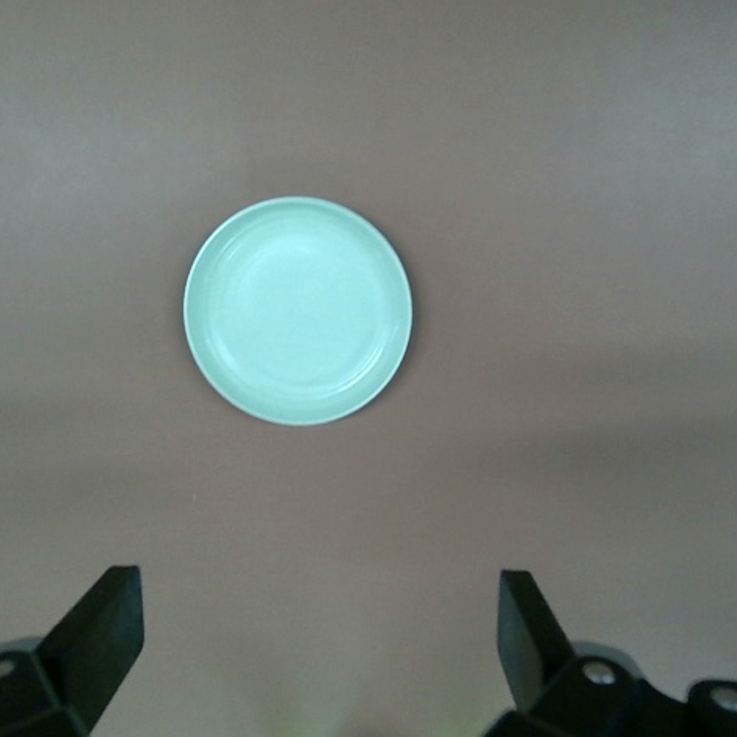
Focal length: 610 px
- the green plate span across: 200 millimetres.
